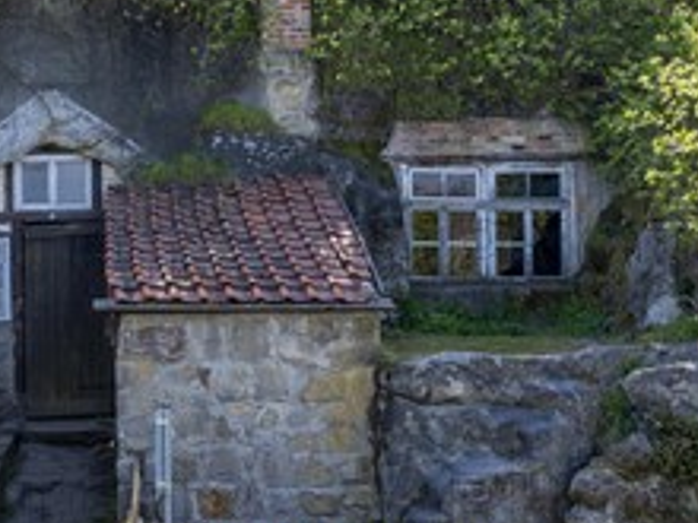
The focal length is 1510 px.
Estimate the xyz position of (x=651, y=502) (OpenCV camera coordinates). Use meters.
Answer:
(2.20, 1.78, 11.60)

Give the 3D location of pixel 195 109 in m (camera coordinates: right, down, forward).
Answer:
(-1.54, -1.53, 15.03)

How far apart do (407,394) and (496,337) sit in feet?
6.50

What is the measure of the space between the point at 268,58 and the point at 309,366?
4.07m

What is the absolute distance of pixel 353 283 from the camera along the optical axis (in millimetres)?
12052

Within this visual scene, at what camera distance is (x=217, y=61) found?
15.1 metres

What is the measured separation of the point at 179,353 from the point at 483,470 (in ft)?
8.20

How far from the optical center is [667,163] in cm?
1422

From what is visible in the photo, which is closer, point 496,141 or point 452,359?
point 452,359

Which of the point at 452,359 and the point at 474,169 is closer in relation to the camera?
the point at 452,359

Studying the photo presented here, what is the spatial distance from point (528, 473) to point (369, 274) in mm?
1995

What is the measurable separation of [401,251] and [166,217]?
102 inches

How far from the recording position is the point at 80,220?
14.9m

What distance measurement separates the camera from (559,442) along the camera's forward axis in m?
11.9

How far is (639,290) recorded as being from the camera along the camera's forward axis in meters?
13.9

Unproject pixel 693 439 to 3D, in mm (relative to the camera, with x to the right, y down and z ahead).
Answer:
(2516, 1313, 11679)

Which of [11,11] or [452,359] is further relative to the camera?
[11,11]

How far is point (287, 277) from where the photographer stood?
12186mm

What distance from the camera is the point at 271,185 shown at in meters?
14.2

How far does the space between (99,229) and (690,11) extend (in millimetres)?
5968

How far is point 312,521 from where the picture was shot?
12103 millimetres
